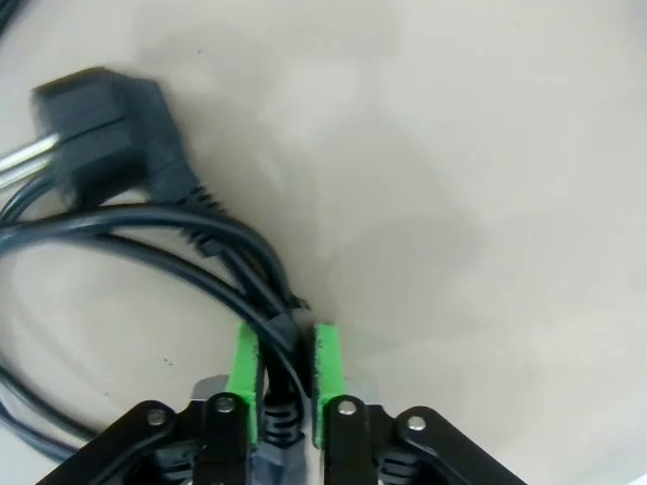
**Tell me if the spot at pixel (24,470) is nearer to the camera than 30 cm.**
Yes

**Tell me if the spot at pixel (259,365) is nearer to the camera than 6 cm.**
No

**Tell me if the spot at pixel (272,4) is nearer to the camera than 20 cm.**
Yes

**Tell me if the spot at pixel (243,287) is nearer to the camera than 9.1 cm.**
No

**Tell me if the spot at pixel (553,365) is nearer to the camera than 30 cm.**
Yes

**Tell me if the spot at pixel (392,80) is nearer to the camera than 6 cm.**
No

